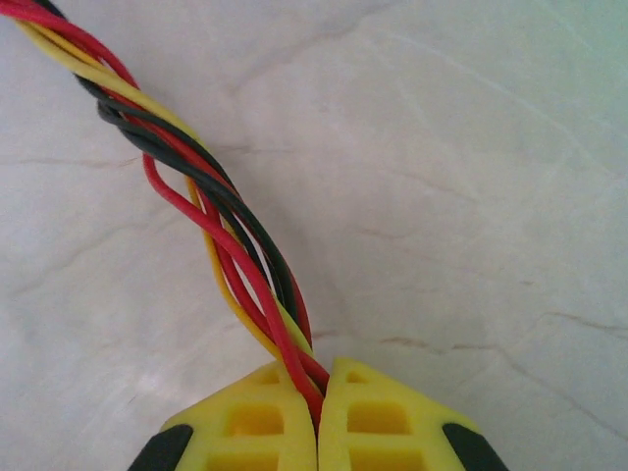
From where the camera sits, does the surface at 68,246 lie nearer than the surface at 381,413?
Nope.
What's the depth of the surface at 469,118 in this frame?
96 mm or so.
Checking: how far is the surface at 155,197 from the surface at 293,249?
It's about 43 mm.
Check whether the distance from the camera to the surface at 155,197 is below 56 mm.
Nope.
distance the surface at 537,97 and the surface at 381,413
They're about 82 mm apart.
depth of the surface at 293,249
Estimated at 103 mm.
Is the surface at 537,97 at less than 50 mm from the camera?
Nope.
